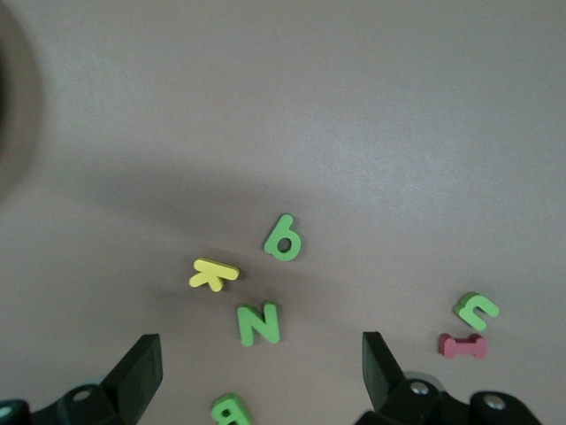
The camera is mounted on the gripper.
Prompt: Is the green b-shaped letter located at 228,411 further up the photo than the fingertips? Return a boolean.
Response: False.

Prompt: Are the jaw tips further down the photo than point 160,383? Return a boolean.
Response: False.

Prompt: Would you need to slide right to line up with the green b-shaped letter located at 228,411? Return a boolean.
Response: False

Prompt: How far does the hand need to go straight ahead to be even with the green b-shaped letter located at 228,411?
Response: About 98 millimetres.

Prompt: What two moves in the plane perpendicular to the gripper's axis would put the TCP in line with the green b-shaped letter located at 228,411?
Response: Left: 34 millimetres / down: 111 millimetres.

